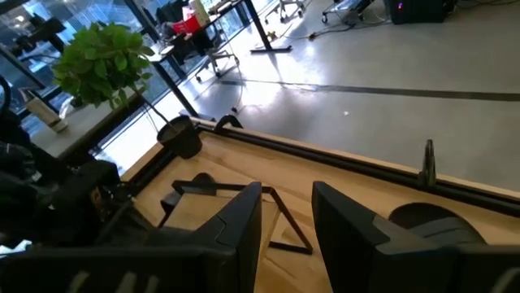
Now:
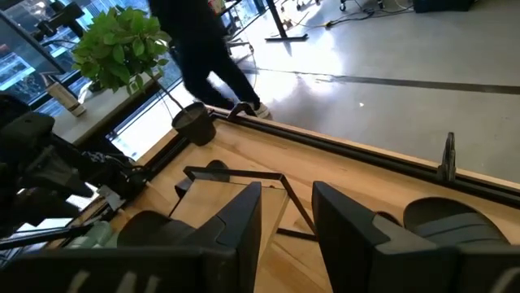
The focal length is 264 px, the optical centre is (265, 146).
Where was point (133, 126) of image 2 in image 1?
[117, 141]
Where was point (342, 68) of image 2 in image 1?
[326, 78]
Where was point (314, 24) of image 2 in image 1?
[297, 36]
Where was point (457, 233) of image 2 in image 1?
[439, 237]
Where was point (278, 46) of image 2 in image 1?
[263, 58]
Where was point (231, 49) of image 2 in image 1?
[217, 61]
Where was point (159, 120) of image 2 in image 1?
[144, 133]
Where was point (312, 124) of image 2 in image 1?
[298, 134]
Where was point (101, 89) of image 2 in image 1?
[82, 104]
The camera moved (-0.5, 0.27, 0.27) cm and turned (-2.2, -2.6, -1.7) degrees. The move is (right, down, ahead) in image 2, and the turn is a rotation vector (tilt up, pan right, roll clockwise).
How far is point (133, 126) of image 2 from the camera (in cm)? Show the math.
Same point in image 1: (117, 141)
Lens distortion: small
Without the rotation = (117, 141) rotated by (2.2, 2.6, 1.7) degrees = (132, 127)
Disparity in x = 132 - 133 = -1 px, too small to triangulate
Depth by eye ≈ 325.0 cm
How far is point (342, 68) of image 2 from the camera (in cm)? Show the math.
Same point in image 1: (326, 78)
Lens distortion: small
Without the rotation = (326, 78) rotated by (2.2, 2.6, 1.7) degrees = (342, 68)
Disparity in x = 342 - 342 = 0 px, too small to triangulate
Depth by eye ≈ 238.7 cm
